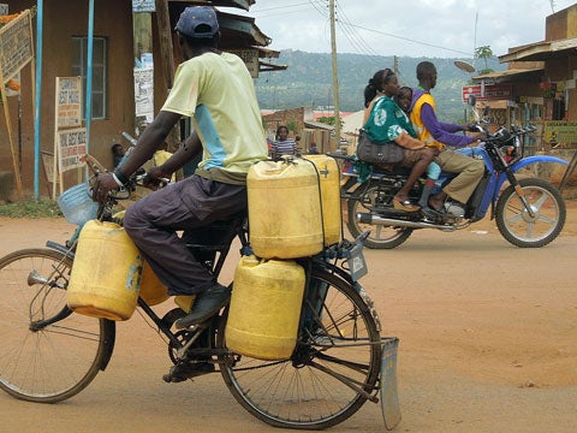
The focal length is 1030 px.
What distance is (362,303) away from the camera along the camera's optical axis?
4546 millimetres

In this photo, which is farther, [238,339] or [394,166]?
[394,166]

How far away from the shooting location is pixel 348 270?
15.3ft

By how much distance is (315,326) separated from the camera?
15.5 ft

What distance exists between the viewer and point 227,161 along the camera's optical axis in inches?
182

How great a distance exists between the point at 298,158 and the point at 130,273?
0.94 m

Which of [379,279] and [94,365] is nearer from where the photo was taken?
[94,365]

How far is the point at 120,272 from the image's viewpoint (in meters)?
4.68

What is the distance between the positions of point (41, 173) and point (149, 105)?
3520 mm

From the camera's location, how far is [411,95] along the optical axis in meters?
10.3

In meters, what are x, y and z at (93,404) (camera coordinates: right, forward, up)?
(-0.96, 5.09, -0.93)

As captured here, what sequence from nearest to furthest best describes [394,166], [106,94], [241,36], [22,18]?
[394,166] < [22,18] < [106,94] < [241,36]

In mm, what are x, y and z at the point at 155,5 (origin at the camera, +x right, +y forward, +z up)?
(-1810, 14070, 2875)

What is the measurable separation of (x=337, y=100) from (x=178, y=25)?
115ft

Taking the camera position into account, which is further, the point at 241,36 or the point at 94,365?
the point at 241,36

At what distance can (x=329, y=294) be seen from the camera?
4.65 m

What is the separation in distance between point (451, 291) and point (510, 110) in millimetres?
28183

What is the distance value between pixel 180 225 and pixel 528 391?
81.3 inches

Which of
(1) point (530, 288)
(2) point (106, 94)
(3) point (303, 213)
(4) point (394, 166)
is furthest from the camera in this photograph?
(2) point (106, 94)

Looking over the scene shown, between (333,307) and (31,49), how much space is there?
10.6m

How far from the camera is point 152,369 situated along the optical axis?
5749mm

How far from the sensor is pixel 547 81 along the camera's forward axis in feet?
87.8

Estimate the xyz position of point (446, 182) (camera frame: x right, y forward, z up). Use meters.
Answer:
(1.57, 10.32, 0.34)
